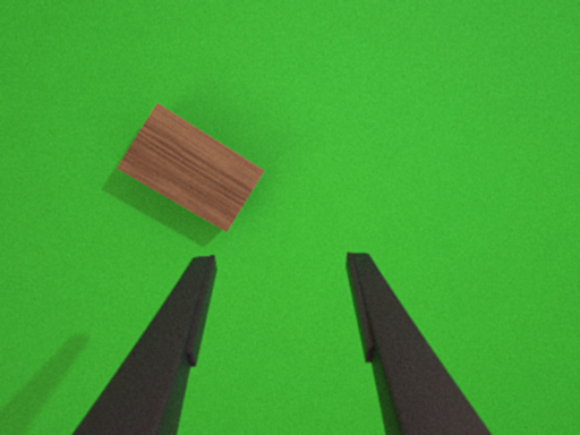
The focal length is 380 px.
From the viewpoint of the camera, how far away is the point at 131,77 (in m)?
0.20

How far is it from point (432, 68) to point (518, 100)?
0.06 m

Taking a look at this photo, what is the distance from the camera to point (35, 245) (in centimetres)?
20.2

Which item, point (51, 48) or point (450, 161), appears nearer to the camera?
point (51, 48)

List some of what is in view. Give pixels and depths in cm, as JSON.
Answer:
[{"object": "block", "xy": [190, 168], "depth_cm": 18.9}]

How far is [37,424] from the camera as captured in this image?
21.1cm

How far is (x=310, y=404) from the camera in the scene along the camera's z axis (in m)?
0.24

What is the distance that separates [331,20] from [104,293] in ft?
0.65

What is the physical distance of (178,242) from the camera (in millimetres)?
214

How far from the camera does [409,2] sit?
8.83 inches

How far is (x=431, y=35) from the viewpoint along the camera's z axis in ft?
0.75

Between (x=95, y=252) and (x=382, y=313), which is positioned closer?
(x=382, y=313)

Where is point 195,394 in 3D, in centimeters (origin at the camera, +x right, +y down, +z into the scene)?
(-5.6, 10.4, 22.4)

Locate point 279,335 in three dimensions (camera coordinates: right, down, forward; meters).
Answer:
(-0.006, 0.071, 0.230)

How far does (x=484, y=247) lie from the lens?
0.814ft

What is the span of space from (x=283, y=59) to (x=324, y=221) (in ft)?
0.31

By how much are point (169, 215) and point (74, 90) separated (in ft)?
0.26

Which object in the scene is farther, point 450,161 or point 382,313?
point 450,161
